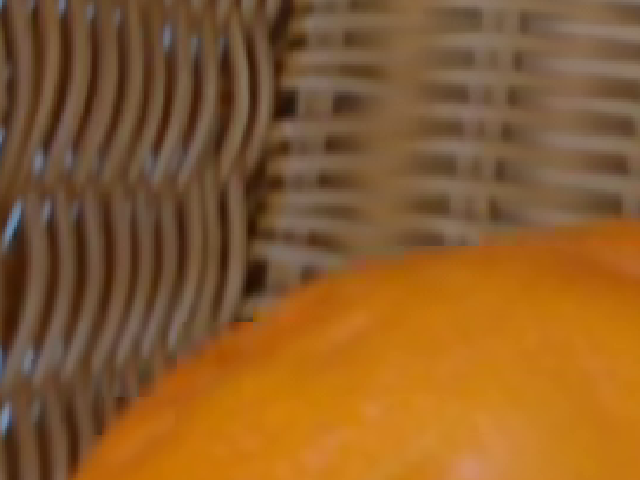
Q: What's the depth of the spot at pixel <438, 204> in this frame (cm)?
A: 19.6
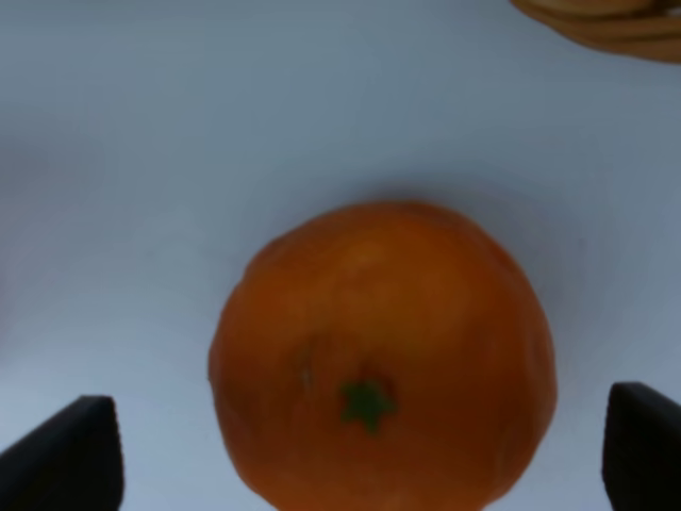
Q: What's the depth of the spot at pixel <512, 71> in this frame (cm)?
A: 16.7
